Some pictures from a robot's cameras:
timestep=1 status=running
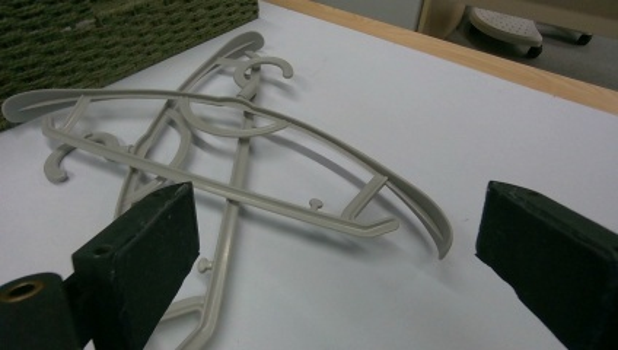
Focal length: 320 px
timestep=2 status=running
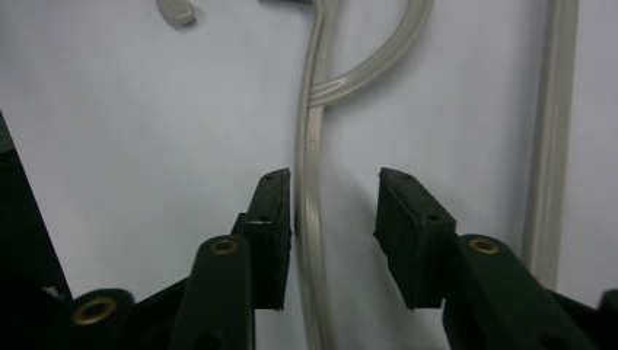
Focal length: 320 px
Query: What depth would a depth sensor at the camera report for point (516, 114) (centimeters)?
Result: 12.7
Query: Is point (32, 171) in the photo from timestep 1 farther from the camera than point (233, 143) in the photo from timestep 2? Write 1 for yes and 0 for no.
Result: 1
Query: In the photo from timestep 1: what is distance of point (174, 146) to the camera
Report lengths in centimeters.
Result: 30.4
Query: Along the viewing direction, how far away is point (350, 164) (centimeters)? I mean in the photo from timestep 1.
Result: 28.4
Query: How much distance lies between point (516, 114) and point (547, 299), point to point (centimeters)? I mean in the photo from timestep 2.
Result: 9.7
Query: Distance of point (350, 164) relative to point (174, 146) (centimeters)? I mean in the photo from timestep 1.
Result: 16.9
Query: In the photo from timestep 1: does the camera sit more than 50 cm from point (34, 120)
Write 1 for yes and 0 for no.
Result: 0
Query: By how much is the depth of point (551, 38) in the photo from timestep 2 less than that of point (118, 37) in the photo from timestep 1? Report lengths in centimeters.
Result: 23.6
